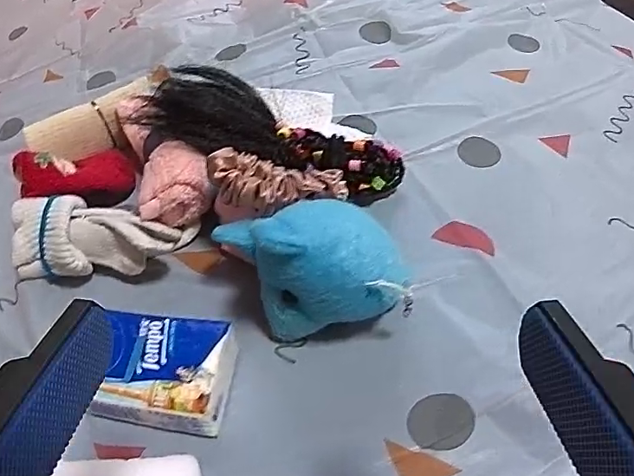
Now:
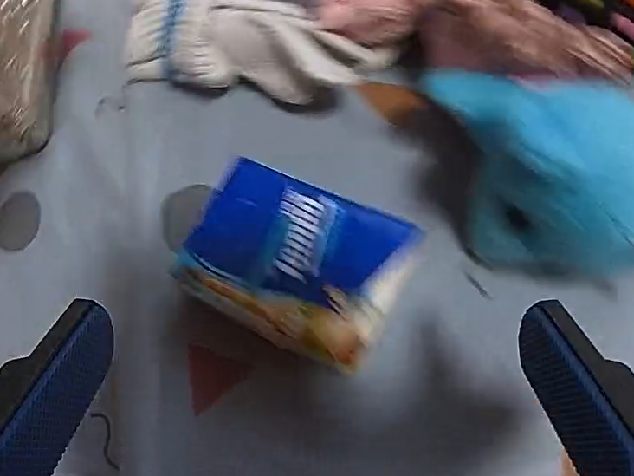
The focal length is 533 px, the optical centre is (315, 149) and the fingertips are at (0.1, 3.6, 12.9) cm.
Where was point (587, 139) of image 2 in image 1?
[304, 227]
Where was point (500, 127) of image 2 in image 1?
[255, 241]
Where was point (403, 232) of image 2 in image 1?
[222, 329]
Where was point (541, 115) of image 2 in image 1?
[275, 223]
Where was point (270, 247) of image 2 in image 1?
[135, 356]
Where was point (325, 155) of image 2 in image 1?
[163, 302]
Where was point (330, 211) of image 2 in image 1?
[168, 325]
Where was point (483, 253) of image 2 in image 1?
[282, 334]
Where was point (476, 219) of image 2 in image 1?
[270, 313]
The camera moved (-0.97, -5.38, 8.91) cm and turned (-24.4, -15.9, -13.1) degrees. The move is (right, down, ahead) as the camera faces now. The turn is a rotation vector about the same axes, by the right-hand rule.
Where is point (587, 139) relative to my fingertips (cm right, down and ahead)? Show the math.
In image 1: (304, 227)
Lens distortion: significant, but it mostly cancels in the depth
With the camera's turn undone = (304, 227) rotated by (24.4, 15.9, 13.1) degrees = (467, 8)
Shift in y = 8 - 139 = -131 px
Pixels from centre = 8 - 149 = -141 px
Depth = (focal length * move down - pixels from centre * move ahead) / shift = (533 * (-5.38) - (-141) * 8.91) / (-131) = (-2867.54 - (-1256.31)) / (-131) = -1611.23 / (-131) = 12.3 cm
Right of the camera ~ 6.9 cm
Down from the camera ~ -0.3 cm
From the fingertips = (right, down, depth) - fingertips = (6.9, -0.3, 12.3) - (0.1, 3.6, 12.9) = (6.8, -3.9, -0.6) cm
Between the fingers? no
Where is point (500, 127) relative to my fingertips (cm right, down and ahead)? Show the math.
In image 1: (255, 241)
Lens distortion: small
With the camera's turn undone = (255, 241) rotated by (24.4, 15.9, 13.1) degrees = (412, 11)
Shift in y = 11 - 127 = -116 px
Pixels from centre = 11 - 149 = -138 px
Depth = (focal length * move down - pixels from centre * move ahead) / shift = (533 * (-5.38) - (-138) * 8.91) / (-116) = (-2867.54 - (-1229.58)) / (-116) = -1637.96 / (-116) = 14.1 cm
Right of the camera ~ 5.1 cm
Down from the camera ~ -0.6 cm
From the fingertips = (right, down, depth) - fingertips = (5.1, -0.6, 14.1) - (0.1, 3.6, 12.9) = (5.0, -4.2, 1.2) cm
Between the fingers? no
